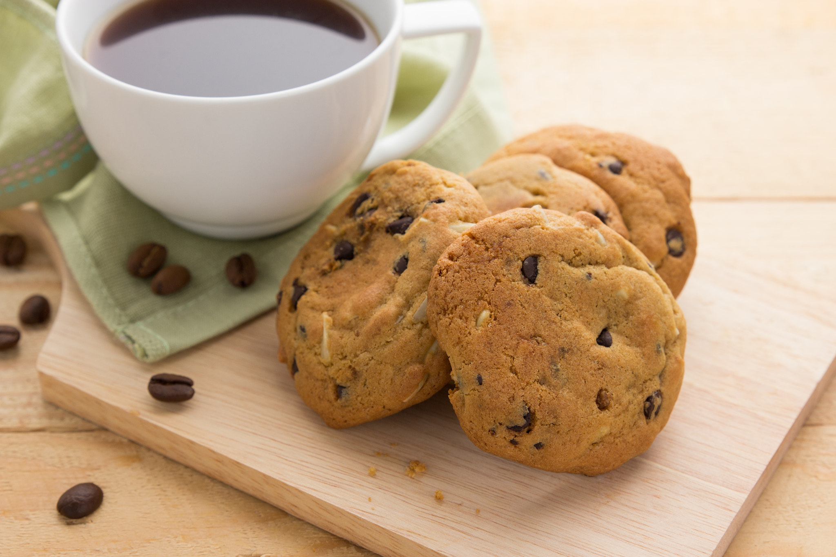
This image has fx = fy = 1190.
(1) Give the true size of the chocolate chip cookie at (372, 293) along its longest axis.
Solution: about 2.6 inches
